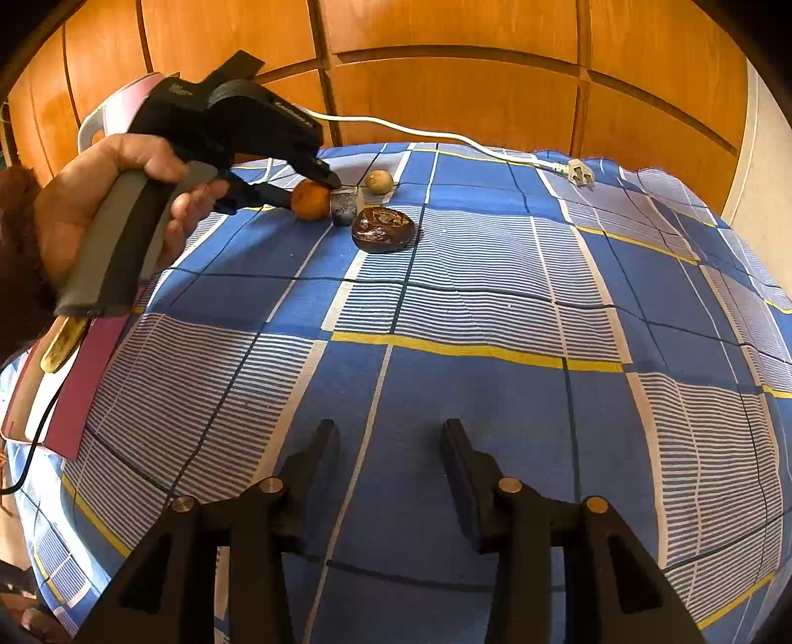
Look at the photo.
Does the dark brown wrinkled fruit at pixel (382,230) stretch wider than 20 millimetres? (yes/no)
yes
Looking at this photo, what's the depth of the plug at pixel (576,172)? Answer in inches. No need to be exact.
11 inches
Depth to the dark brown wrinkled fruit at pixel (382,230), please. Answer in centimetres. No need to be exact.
20 centimetres
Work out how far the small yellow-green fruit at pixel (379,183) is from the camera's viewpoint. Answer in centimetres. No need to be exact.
26 centimetres
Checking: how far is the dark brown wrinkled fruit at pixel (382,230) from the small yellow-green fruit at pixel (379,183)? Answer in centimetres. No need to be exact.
10 centimetres
